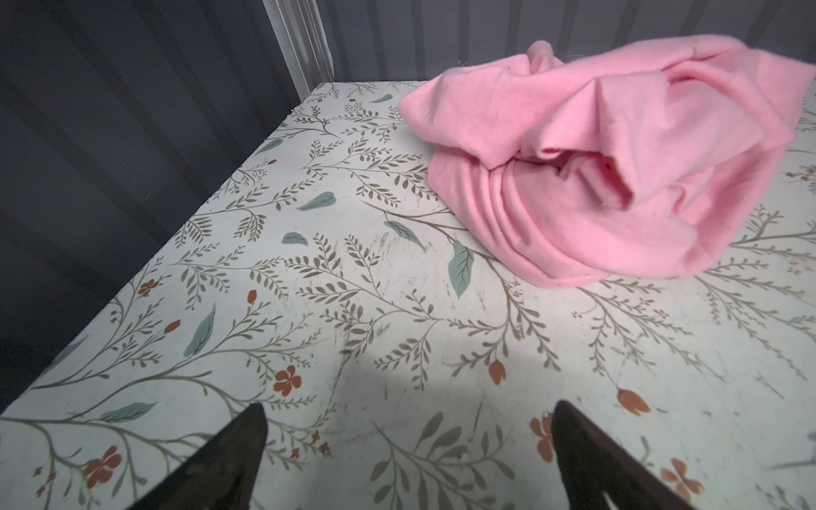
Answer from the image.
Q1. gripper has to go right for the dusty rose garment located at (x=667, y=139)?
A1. yes

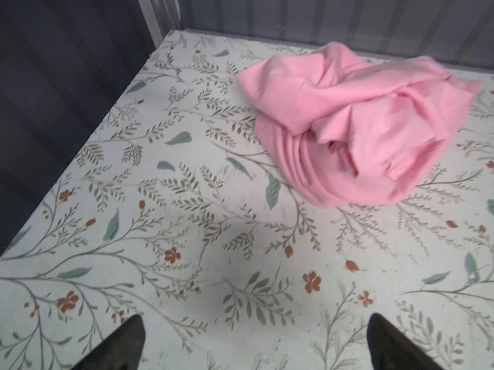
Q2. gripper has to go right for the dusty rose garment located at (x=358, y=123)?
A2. yes

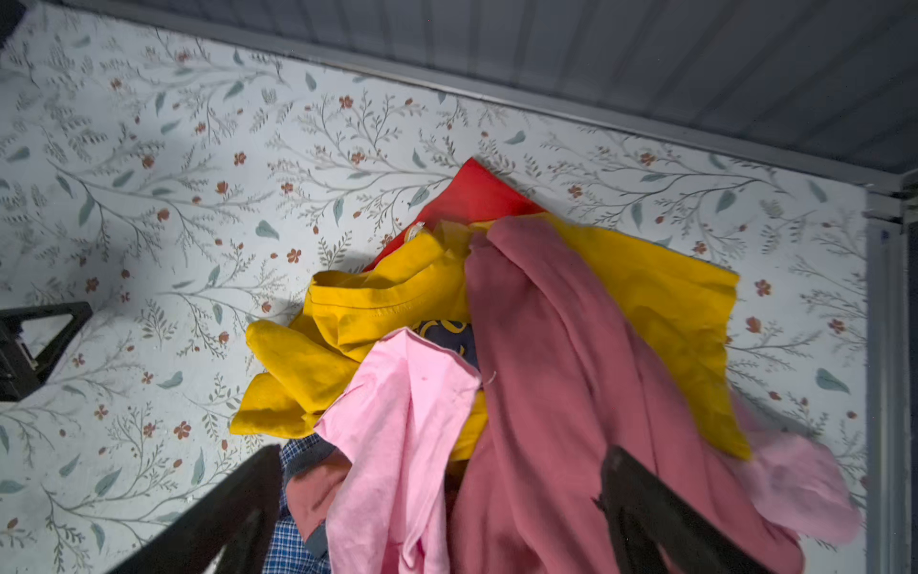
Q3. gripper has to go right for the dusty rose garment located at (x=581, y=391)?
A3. yes

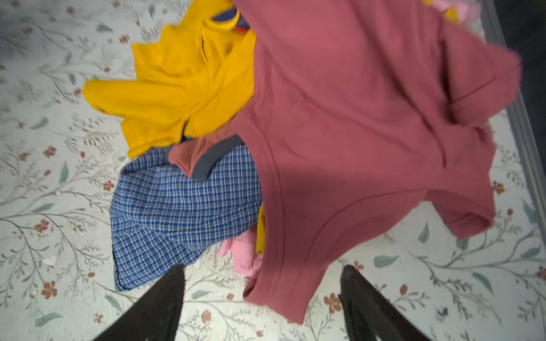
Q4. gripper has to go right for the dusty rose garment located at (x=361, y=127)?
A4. yes

